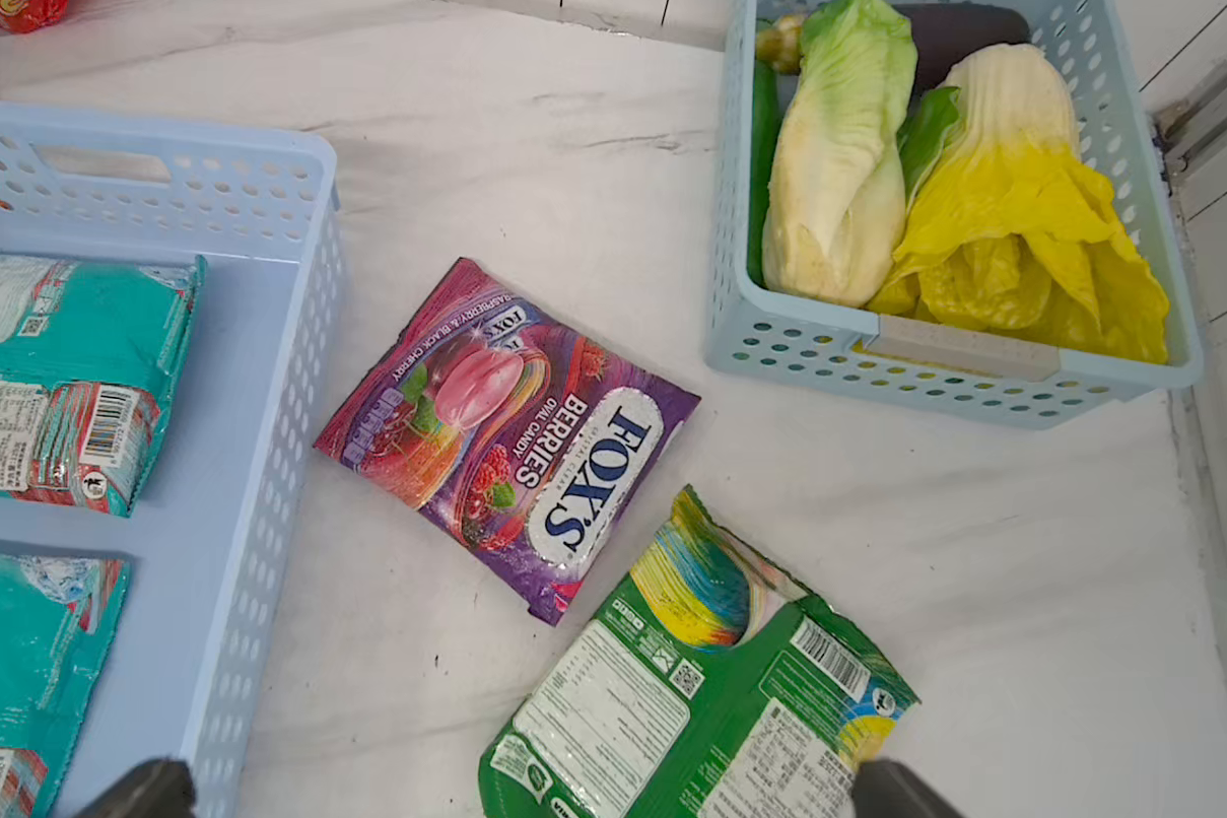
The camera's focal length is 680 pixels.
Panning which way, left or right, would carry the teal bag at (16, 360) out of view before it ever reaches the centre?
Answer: Right
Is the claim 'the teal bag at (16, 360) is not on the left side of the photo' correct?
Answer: No
